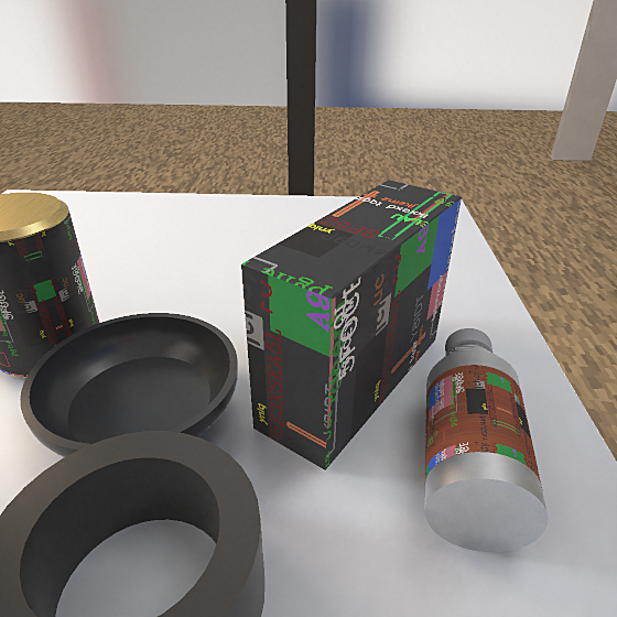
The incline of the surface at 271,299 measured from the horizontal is 90 degrees.
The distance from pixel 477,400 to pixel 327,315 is 9.5 centimeters.
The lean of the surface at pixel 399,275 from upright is 0 degrees.
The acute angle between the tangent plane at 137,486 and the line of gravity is 0 degrees.
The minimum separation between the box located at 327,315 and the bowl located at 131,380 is 1.2 centimeters.
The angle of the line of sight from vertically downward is 56 degrees.
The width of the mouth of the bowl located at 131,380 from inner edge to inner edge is 11.6 centimeters.
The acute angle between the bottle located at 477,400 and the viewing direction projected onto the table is 11 degrees.
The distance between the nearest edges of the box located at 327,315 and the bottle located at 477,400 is 1.8 centimeters.
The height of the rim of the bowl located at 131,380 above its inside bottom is 2.5 centimeters.
